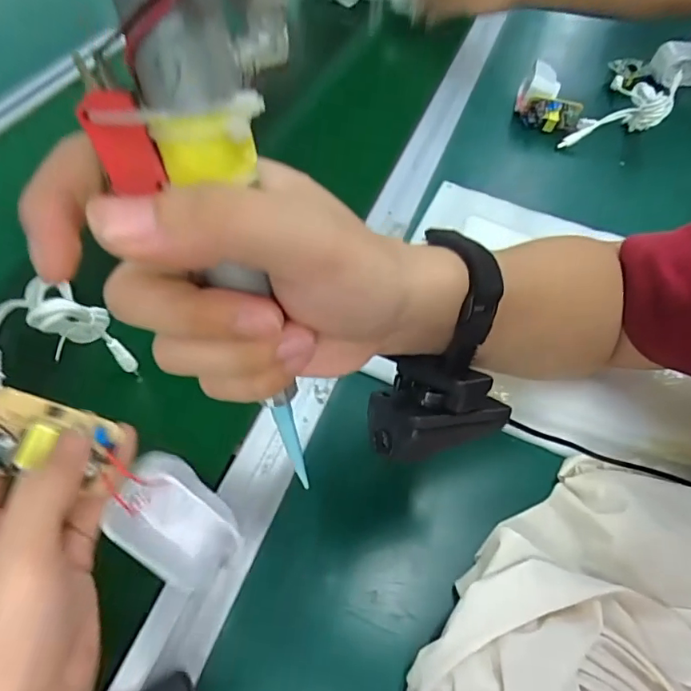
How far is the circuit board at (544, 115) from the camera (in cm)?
58.8
